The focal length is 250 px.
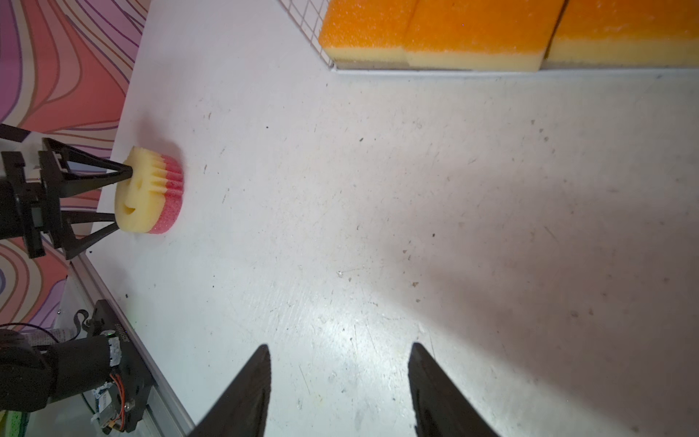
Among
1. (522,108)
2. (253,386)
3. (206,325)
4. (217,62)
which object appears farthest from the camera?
(217,62)

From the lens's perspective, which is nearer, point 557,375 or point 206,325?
point 557,375

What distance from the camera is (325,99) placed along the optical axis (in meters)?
0.212

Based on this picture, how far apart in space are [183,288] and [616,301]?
0.359m

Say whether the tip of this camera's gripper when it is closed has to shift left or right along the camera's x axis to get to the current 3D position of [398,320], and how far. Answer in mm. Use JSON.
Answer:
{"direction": "right", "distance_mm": 42}

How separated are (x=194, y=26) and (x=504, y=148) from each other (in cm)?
43.2

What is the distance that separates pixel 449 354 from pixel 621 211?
10.6 cm

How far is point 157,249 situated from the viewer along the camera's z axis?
333 mm

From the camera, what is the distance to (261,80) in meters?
0.261

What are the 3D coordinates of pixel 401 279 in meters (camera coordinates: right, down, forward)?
(0.043, 0.038, 0.162)

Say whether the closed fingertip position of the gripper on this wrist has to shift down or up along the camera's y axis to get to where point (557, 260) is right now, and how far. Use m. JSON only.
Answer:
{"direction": "up", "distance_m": 0.030}

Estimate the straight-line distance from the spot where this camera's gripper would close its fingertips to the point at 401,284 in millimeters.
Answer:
81

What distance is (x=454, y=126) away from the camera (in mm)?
156

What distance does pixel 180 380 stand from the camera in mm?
272

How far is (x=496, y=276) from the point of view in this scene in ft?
0.444

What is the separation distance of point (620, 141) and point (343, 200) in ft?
0.496

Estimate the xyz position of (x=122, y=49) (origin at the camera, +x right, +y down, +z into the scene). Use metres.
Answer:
(-0.424, -0.314, 0.486)

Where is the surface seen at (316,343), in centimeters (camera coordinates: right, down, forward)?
(-1.4, 9.1, 18.9)

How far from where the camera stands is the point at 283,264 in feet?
0.708

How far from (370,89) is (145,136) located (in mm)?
394

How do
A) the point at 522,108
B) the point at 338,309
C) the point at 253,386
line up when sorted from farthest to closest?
the point at 338,309, the point at 522,108, the point at 253,386

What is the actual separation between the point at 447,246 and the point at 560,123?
83 mm

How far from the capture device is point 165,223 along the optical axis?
1.032ft

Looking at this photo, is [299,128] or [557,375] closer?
[557,375]

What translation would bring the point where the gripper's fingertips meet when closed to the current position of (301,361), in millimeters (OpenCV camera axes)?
(-26, 57, 100)

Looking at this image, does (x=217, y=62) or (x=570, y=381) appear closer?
(x=570, y=381)

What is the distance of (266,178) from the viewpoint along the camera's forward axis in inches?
9.42
